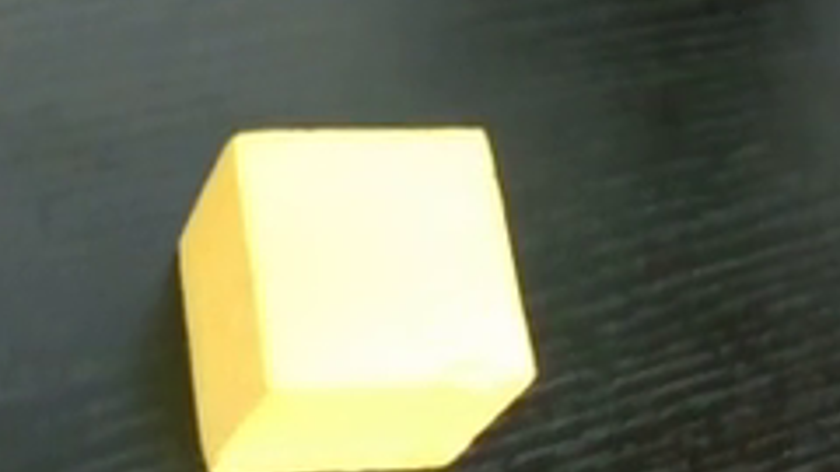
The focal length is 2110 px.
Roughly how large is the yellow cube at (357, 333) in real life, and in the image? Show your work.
Physical size ≈ 4.9 cm
Edges: (349, 131), (363, 470)
Apparent size = √((363 − 349)² + (470 − 131)²) = 339 px
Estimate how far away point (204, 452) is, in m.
0.30
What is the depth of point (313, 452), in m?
0.29
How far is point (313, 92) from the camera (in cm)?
33.3
